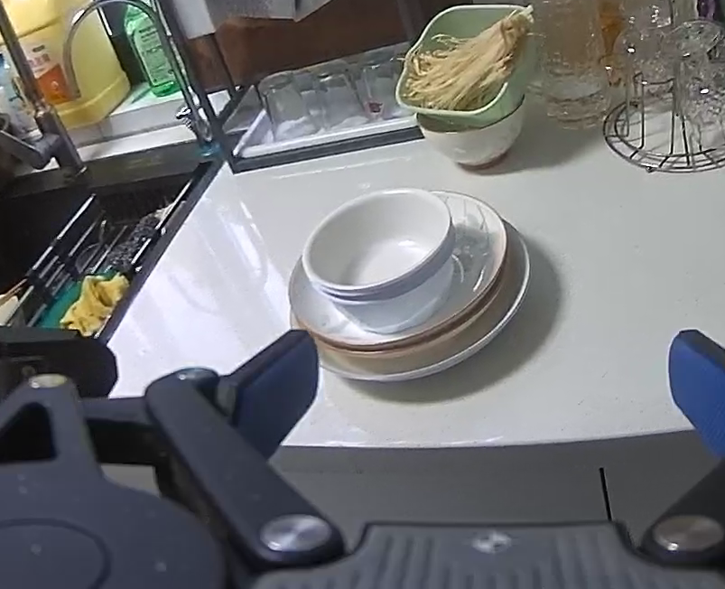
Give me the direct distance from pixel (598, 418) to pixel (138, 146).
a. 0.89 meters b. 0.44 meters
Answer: a
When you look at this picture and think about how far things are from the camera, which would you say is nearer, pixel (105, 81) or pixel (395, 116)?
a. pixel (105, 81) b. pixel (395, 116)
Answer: b
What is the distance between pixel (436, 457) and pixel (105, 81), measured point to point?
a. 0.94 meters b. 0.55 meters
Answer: a
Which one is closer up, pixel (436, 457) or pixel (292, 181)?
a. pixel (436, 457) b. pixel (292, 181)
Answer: a
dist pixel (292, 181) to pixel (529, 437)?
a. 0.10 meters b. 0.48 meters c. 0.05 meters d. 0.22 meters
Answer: b
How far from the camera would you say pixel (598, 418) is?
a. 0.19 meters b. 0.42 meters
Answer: b
